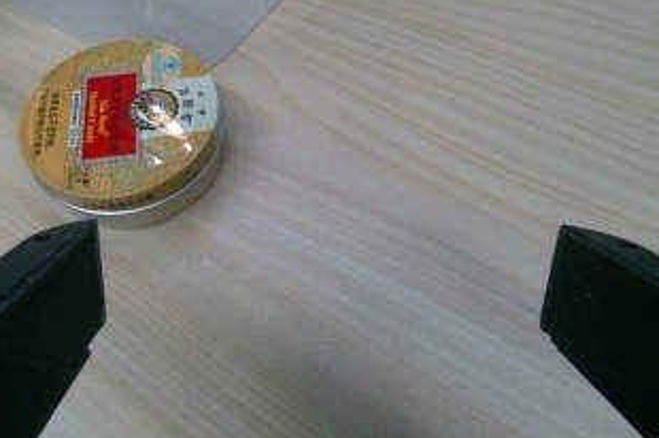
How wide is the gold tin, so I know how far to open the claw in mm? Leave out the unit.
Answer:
69
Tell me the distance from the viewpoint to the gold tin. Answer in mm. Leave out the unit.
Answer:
157
